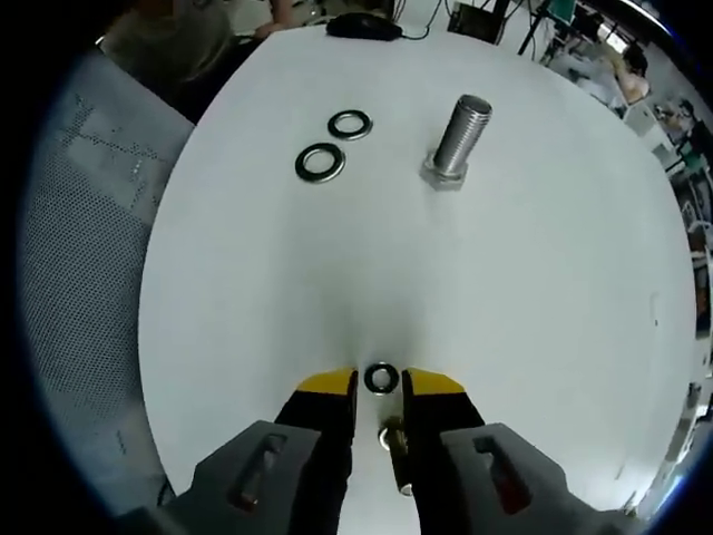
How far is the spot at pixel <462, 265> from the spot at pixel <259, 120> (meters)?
0.208 m.
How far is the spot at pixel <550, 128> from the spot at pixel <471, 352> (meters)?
0.266 m.
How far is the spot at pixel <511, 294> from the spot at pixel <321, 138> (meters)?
0.176 m.
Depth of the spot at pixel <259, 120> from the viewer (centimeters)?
16.5 cm.
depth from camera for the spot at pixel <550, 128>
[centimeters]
18.0 cm.
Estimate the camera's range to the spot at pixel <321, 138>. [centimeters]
15.9 cm.
